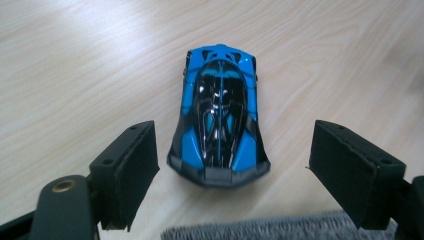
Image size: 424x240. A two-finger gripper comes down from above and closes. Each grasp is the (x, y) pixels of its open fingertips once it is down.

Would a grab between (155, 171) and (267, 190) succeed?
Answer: No

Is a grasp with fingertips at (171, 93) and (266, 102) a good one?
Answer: Yes

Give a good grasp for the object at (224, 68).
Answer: [[170, 104], [266, 112]]

